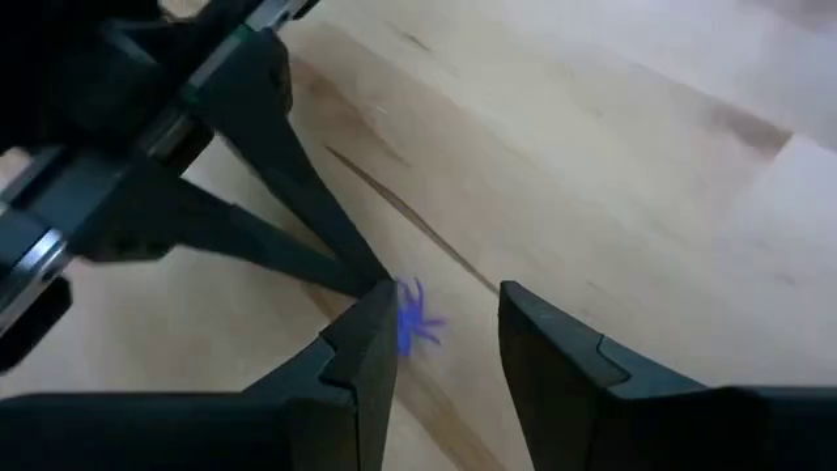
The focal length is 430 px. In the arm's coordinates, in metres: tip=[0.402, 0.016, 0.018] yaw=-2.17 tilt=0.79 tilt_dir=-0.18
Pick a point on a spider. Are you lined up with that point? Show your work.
Spider: pixel (416, 322)
Going straight down, the gripper lands at: (480, 319)
Offset right in the image ~ -0.020 m
Offset up in the image ~ -0.001 m
Image right, in the arm's axes = (cos(yaw), sin(yaw)) = (cos(-2.17), sin(-2.17)) = (-0.564, -0.826)
Image up, in the arm's axes = (-sin(yaw), cos(yaw)) = (0.826, -0.564)
Move = offset right * image right + offset up * image up = -0.020 * (-0.564, -0.826) + (-0.001) * (0.826, -0.564) = (0.010, 0.017) m
New position = tip + move = (0.402, 0.016) + (0.010, 0.017) = (0.412, 0.033) m
Distance to move = sqrt(0.010**2 + 0.017**2) = 0.01972 m
Lined up (within 0.02 m)? 0.01972 < 0.02, so yes
